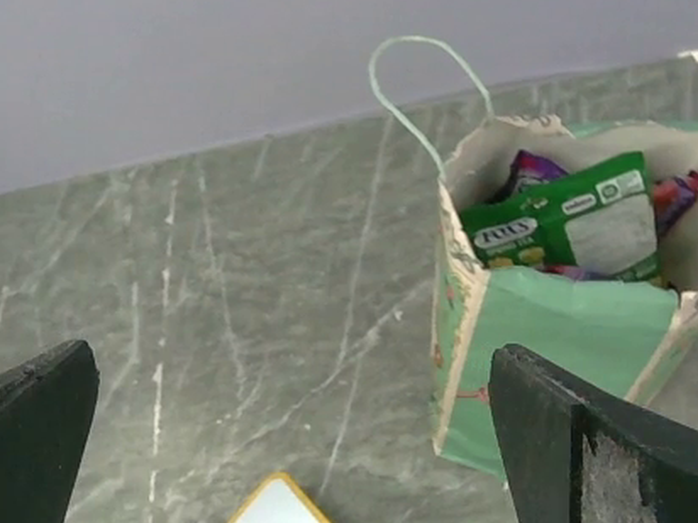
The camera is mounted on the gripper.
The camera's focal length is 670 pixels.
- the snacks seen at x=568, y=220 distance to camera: 0.480 metres.
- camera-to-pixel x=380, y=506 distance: 0.590 metres.
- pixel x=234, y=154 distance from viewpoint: 0.811 metres.
